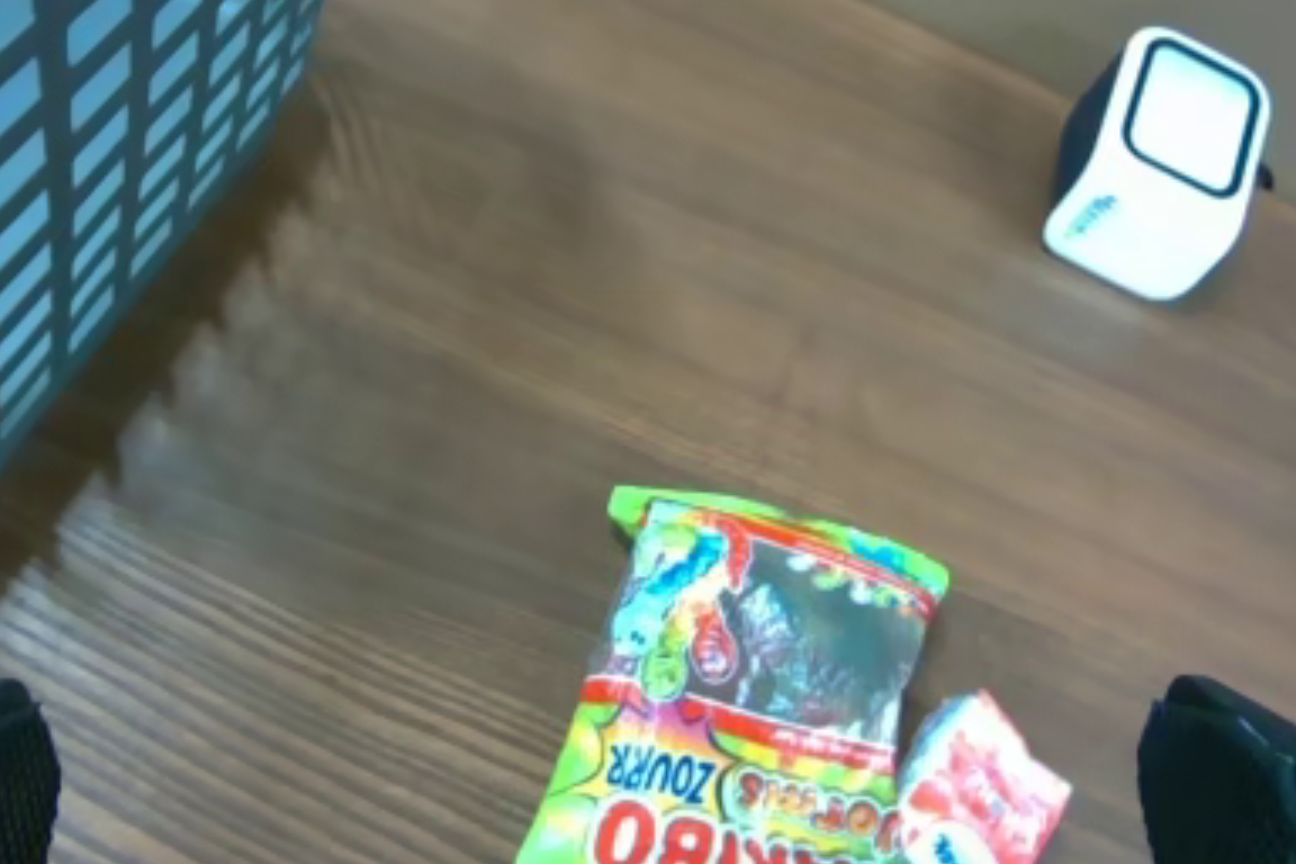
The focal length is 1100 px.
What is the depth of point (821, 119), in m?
0.618
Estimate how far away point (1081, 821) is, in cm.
42.5
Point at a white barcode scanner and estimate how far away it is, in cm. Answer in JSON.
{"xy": [1166, 126], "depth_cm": 58.2}
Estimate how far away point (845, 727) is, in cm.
37.4
